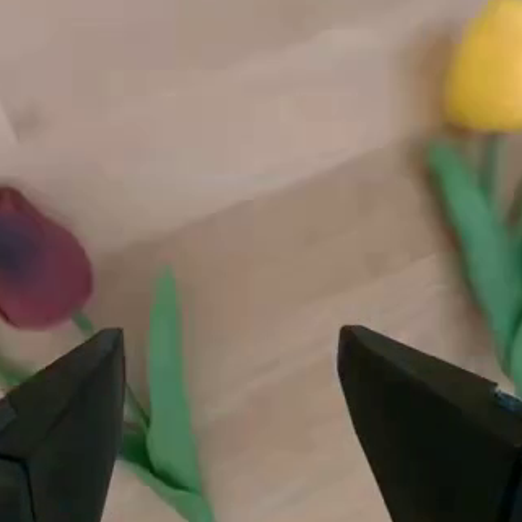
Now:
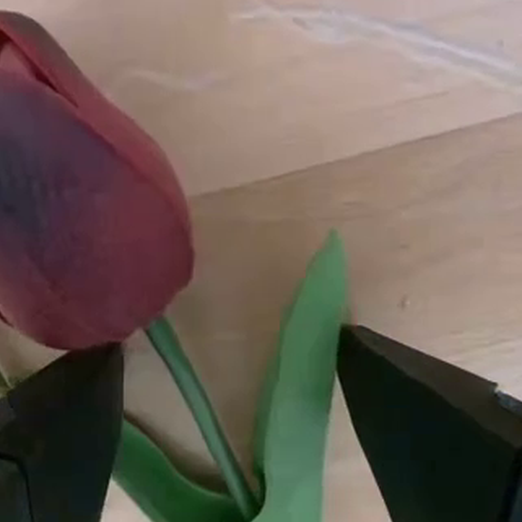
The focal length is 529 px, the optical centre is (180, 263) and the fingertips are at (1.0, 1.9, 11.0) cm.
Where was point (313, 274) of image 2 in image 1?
[159, 289]
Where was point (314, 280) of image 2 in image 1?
[160, 293]
